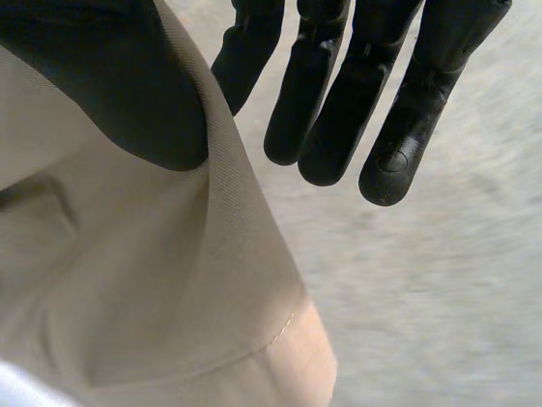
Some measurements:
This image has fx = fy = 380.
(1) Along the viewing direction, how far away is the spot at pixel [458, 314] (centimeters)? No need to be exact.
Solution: 58 cm
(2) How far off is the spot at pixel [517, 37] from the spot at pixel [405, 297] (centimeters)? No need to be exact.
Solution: 46 cm
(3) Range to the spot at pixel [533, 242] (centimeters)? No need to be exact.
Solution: 57 cm
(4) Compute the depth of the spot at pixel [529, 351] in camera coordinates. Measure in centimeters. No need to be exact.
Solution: 56 cm
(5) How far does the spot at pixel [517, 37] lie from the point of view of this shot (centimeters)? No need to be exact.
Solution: 61 cm
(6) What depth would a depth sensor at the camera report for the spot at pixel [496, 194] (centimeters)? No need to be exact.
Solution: 59 cm
